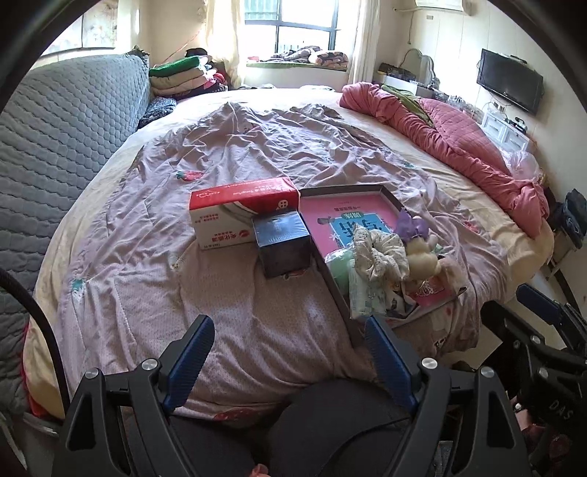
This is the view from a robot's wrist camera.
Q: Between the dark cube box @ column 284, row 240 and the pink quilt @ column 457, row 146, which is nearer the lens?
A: the dark cube box
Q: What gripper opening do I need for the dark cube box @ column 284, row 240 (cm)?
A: approx. 7.3 cm
